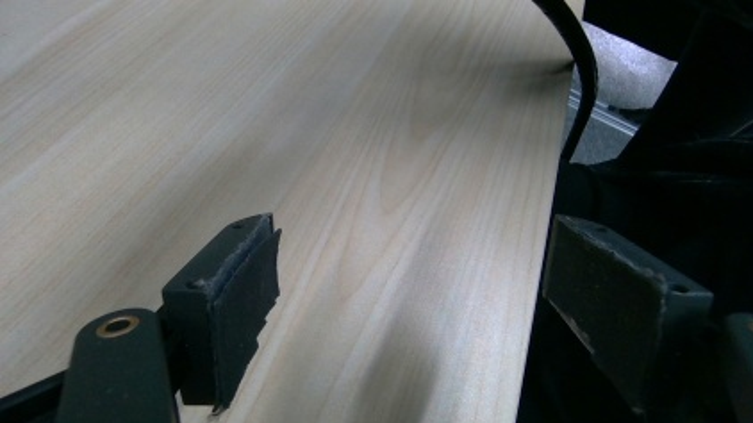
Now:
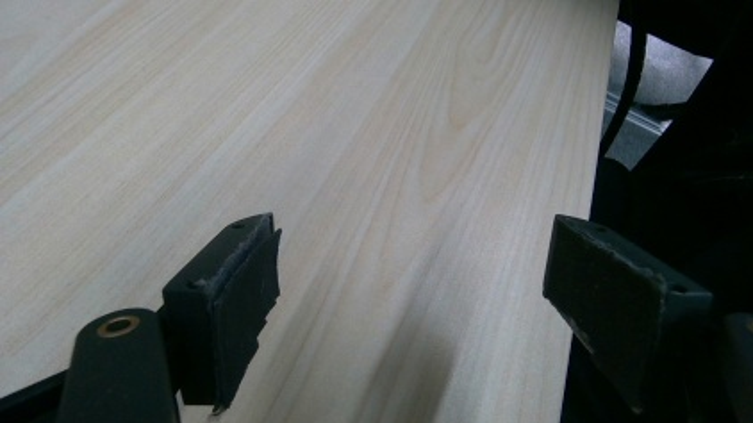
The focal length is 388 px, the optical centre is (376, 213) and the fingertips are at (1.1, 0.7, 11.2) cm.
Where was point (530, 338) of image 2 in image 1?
[487, 346]
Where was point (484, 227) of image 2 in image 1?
[443, 238]
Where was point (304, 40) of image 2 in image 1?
[267, 54]
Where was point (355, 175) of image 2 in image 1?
[315, 188]
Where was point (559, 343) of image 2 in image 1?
[516, 350]
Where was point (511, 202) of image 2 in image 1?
[471, 212]
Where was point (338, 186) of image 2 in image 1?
[297, 200]
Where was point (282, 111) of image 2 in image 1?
[244, 125]
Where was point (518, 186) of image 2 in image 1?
[478, 196]
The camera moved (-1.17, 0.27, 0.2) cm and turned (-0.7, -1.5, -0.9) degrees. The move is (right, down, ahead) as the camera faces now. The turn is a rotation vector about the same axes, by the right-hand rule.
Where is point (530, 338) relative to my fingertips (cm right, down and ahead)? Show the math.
Match in image 1: (487, 346)
Lens distortion: small
Corrected for the turn = (487, 346) rotated by (0.7, 1.5, 0.9) degrees = (496, 344)
Parallax in x = 496 - 530 = -34 px
Pixels from centre = 496 - 376 = 120 px
Depth = (focal length * move right - pixels from centre * move ahead) / parallax = (388 * (-1.17) - 120 * 0.2) / (-34) = (-453.96 - 24) / (-34) = -477.96 / (-34) = 14.1 cm
Right of the camera = (x - centre x) * depth / focal length = (530 - 376) * 14.1 / 388 = 5.6 cm
Down from the camera = (y - centre y) * depth / focal length = (338 - 213) * 14.1 / 388 = 4.5 cm
Offset = (right, down, depth) - fingertips = (5.6, 4.5, 14.1) - (1.1, 0.7, 11.2) = (4.5, 3.8, 2.9) cm
If I closed now, would that point be between the fingertips? no
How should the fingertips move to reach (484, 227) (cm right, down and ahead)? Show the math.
Match in image 1: (443, 238)
Lens distortion: small
Corrected for the turn = (443, 238) rotated by (0.7, 1.5, 0.9) degrees = (453, 234)
Parallax in x = 453 - 484 = -31 px
Pixels from centre = 453 - 376 = 77 px
Depth = (focal length * move right - pixels from centre * move ahead) / parallax = (388 * (-1.17) - 77 * 0.2) / (-31) = (-453.96 - 15.4) / (-31) = -469.36 / (-31) = 15.1 cm
Right of the camera = (x - centre x) * depth / focal length = (484 - 376) * 15.1 / 388 = 4.2 cm
Down from the camera = (y - centre y) * depth / focal length = (227 - 213) * 15.1 / 388 = 0.5 cm
Offset = (right, down, depth) - fingertips = (4.2, 0.5, 15.1) - (1.1, 0.7, 11.2) = (3.1, -0.2, 3.9) cm
If I closed now, would that point be between the fingertips? no
